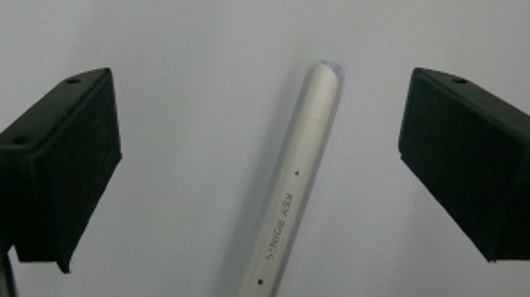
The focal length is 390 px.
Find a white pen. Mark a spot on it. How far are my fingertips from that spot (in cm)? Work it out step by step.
Where the fingertips would meet: at (267, 115), depth ~ 11.2 cm
White pen: at (305, 143), depth ~ 17.2 cm
Forward = object depth - fingertip depth = 17.2 - 11.2 = 6.0 cm
Right of the fingertips ~ 2.2 cm
Down from the fingertips ~ 1.3 cm
Distance = sqrt(forward**2 + right**2 + down**2) = sqrt(6.0**2 + 2.2**2 + 1.3**2) = 6.5 cm
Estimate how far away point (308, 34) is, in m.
0.189
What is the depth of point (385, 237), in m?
0.172
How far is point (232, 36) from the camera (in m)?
0.193
